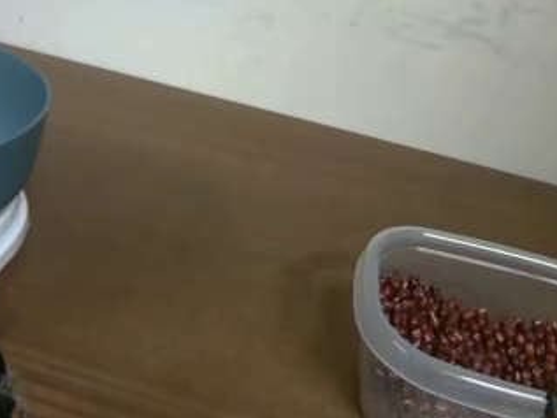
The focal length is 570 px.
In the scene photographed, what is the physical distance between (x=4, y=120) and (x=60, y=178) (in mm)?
90

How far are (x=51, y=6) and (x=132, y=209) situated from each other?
12.47 inches

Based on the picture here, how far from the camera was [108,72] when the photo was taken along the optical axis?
62.6cm

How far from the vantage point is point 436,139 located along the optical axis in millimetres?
625

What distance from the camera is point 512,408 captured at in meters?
0.245

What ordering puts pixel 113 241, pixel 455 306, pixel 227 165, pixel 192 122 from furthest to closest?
pixel 192 122 → pixel 227 165 → pixel 113 241 → pixel 455 306

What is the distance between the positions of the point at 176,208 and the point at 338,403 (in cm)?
19.6

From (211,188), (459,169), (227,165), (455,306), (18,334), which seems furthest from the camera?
(459,169)

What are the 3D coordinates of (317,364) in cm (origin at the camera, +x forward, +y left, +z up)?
(33.8, -2.3, -9.0)

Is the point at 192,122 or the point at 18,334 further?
the point at 192,122

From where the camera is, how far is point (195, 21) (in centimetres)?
59.4

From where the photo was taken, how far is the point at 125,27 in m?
0.607

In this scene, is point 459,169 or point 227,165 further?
point 459,169

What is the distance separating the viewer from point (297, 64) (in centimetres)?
60.2

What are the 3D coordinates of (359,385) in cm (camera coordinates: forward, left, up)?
(33.1, -4.6, -10.0)

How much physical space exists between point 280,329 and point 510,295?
0.140 metres

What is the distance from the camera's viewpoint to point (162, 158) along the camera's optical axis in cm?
49.7

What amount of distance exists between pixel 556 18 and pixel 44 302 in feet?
1.690

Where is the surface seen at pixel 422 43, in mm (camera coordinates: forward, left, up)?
(571, -147, 170)

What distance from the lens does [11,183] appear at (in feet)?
0.991

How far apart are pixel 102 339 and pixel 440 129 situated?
17.08 inches

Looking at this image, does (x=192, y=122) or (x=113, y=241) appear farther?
(x=192, y=122)

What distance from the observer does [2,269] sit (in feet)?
1.143
